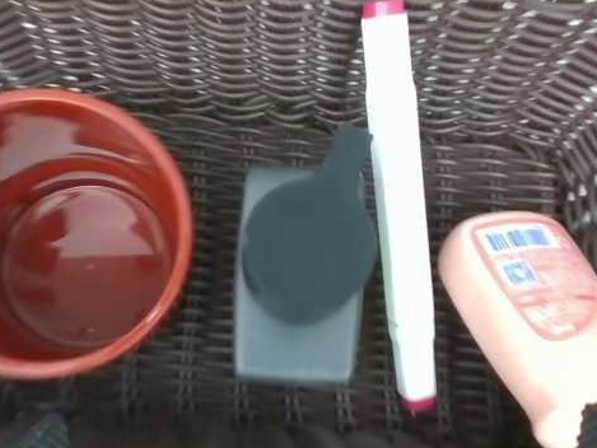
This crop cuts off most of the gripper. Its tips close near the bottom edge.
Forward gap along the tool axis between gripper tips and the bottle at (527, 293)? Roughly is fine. Something like 0.12 meters.
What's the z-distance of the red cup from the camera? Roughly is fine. I'd estimate 0.30 meters.
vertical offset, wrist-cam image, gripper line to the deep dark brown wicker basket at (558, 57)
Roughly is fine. Jog 0.03 meters up.
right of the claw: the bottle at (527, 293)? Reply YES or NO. YES
